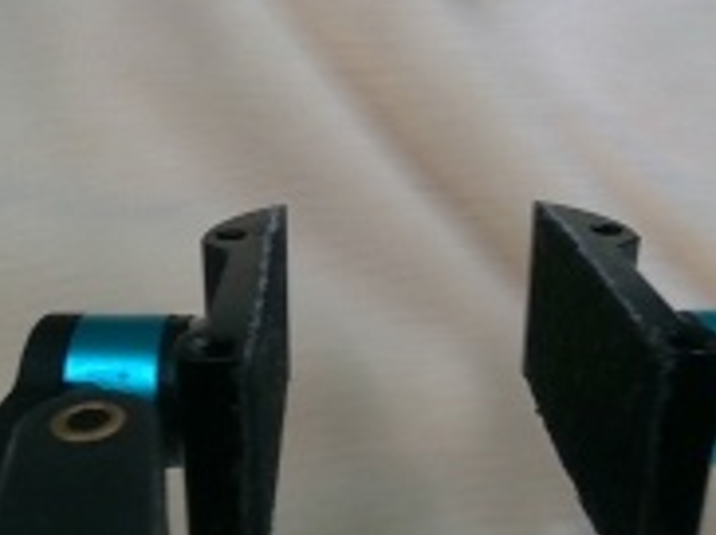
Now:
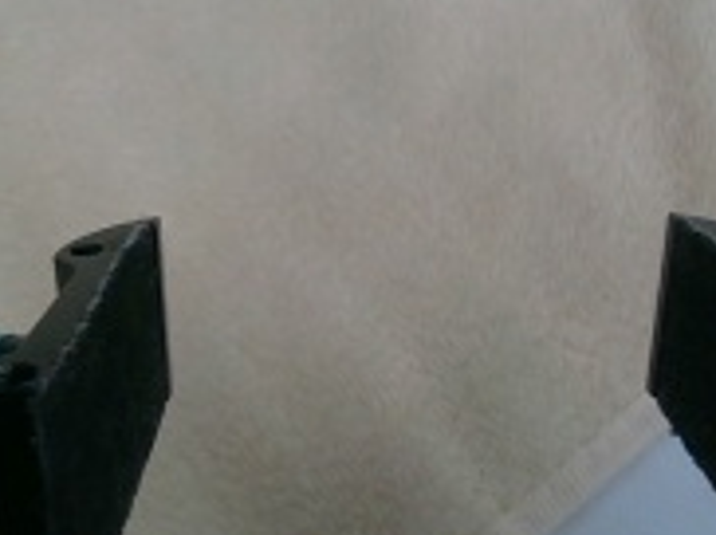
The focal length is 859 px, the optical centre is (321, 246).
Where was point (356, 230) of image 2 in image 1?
out of view
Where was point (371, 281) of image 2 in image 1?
out of view
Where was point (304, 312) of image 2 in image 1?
out of view
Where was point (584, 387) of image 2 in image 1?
out of view
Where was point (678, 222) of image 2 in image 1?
on the gripper
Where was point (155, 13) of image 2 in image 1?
out of view
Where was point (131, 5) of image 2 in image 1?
out of view
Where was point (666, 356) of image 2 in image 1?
on the gripper
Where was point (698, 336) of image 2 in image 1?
on the gripper
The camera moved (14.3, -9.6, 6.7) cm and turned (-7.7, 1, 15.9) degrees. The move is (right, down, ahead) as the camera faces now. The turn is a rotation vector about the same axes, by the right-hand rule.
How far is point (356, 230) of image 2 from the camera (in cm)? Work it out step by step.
Same point in image 1: out of view, so can't triangulate
Depth ~ 15.5 cm
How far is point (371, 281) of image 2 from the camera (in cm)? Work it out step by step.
Same point in image 1: out of view, so can't triangulate
Depth ~ 15.0 cm
